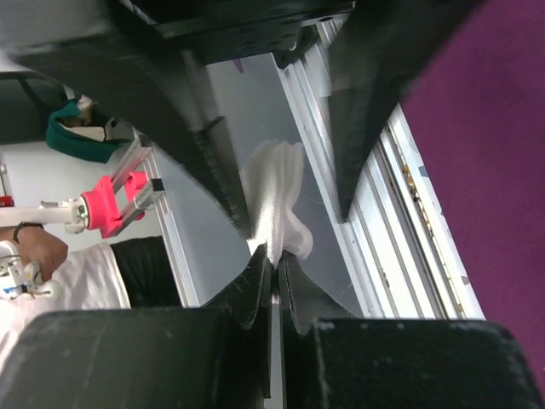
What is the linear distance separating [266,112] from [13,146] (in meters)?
1.71

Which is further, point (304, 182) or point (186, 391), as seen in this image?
point (304, 182)

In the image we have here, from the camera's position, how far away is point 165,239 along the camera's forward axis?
2.543 feet

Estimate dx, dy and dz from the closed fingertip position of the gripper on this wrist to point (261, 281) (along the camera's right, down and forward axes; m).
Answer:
(-0.004, 0.003, -0.051)

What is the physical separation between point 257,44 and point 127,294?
107.3 cm

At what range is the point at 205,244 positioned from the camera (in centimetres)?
64.7

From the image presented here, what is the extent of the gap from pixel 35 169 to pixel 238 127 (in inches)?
62.06

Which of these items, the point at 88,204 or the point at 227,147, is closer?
the point at 227,147

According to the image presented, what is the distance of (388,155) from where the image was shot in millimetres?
360

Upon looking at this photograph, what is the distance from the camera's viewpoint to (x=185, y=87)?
90 millimetres

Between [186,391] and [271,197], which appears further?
[271,197]

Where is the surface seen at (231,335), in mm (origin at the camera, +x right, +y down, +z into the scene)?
(-6, 16, 42)

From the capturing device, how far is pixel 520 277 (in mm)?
287

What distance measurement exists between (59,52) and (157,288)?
115.8 cm

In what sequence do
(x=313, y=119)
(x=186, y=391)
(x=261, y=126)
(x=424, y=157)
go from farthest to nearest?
(x=261, y=126), (x=313, y=119), (x=424, y=157), (x=186, y=391)

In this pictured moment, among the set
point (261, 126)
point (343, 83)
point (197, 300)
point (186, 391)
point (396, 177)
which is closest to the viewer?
point (186, 391)

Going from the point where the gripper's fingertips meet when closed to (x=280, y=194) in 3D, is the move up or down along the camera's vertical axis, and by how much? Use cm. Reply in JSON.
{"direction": "up", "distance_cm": 2.4}

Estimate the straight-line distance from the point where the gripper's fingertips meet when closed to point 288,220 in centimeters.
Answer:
2.2

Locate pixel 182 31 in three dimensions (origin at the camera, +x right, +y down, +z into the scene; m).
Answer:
(-0.029, -0.054, 0.101)

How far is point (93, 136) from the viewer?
1.63 m

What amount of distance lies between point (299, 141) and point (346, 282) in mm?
193

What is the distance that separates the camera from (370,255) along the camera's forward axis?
0.40 metres

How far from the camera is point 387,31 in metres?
0.07

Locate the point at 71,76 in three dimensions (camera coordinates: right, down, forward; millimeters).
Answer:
(-43, -28, 69)

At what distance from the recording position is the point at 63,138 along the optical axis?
5.192ft

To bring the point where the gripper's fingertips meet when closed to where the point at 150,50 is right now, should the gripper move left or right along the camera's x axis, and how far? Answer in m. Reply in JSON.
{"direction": "left", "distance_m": 0.026}

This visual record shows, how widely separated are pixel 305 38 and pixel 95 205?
738 mm
